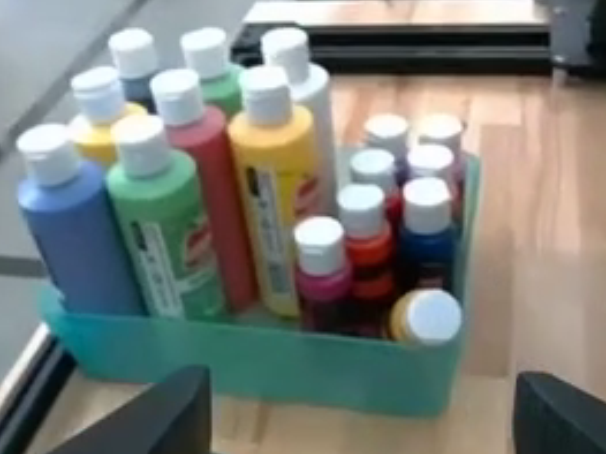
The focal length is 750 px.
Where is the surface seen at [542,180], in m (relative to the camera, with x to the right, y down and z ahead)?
(0.187, -0.035, 0.588)

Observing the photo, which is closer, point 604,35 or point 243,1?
point 604,35

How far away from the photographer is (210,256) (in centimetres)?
43.3

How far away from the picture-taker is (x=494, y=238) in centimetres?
54.1

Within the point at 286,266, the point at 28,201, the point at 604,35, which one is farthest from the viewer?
the point at 604,35

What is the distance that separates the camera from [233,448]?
16.60 inches

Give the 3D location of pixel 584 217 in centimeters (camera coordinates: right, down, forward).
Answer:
(20.6, -0.6, 54.8)

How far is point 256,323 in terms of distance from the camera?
49.3 centimetres

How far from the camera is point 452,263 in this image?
1.442 feet

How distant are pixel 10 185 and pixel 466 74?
1.825 meters

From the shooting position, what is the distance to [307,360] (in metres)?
0.410

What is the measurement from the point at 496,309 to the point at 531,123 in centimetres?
23.4

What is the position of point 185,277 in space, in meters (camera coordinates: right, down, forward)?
(-0.067, 0.029, 0.423)

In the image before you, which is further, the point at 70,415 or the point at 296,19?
the point at 296,19

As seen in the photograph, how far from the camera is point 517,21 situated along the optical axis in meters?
0.785

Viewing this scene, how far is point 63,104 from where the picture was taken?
2.604 m

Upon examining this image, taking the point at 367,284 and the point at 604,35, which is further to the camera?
the point at 604,35

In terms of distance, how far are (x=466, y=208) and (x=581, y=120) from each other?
0.226m

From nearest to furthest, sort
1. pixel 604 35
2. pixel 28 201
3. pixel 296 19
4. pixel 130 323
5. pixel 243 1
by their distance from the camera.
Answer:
1. pixel 28 201
2. pixel 130 323
3. pixel 604 35
4. pixel 296 19
5. pixel 243 1

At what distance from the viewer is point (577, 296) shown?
48.6cm

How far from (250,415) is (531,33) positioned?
505 mm

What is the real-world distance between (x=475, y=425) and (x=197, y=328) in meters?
0.166

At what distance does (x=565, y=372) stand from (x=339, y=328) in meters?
0.138
